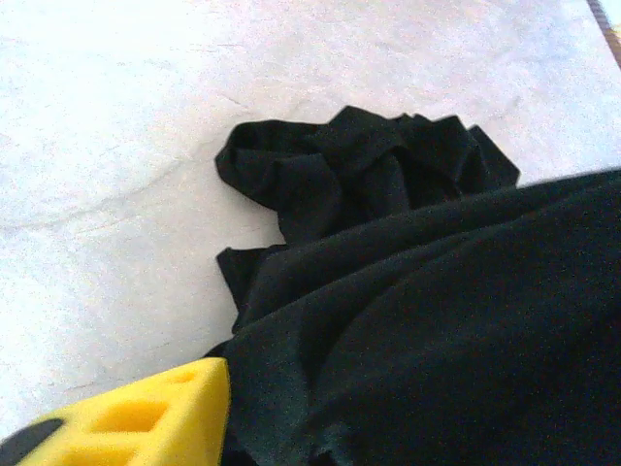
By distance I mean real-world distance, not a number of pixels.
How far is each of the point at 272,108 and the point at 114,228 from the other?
6.46 inches

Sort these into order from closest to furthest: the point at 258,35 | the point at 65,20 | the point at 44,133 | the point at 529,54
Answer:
the point at 44,133
the point at 65,20
the point at 258,35
the point at 529,54

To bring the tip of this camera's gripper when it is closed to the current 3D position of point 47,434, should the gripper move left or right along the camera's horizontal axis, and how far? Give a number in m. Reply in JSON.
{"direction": "left", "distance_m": 0.042}

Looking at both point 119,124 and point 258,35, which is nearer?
point 119,124

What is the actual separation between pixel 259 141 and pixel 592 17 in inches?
23.93

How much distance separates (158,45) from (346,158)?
0.609ft

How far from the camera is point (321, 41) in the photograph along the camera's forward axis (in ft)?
1.24

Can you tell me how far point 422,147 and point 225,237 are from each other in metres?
0.16

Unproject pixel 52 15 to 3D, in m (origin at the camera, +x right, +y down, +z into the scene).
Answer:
(-0.195, -0.170, 0.292)

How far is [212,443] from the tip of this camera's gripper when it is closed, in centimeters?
2.6

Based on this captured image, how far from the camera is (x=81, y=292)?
24.1 cm

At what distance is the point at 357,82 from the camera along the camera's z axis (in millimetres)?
376

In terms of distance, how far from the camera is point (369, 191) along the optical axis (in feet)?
0.91

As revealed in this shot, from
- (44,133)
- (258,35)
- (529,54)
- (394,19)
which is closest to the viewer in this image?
(44,133)

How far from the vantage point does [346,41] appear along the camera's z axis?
38.8 centimetres

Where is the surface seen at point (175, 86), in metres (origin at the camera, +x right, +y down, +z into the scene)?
(-0.105, -0.120, 0.308)

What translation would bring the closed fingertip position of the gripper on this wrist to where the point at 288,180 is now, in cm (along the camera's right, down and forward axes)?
(-1.2, -7.4, 17.7)

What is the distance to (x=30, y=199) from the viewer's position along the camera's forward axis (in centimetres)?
24.7

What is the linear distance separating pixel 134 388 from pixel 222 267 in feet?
0.65

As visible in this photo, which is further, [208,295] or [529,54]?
[529,54]

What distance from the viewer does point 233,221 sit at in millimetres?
289

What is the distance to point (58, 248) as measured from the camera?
244 millimetres

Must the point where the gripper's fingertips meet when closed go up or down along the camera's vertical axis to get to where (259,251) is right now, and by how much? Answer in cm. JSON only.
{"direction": "up", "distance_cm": 2.3}

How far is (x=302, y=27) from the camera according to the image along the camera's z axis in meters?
0.37

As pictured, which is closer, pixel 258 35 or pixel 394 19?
pixel 258 35

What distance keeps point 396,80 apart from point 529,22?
27.5cm

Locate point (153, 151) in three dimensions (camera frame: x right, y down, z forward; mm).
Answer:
(-113, -62, 285)
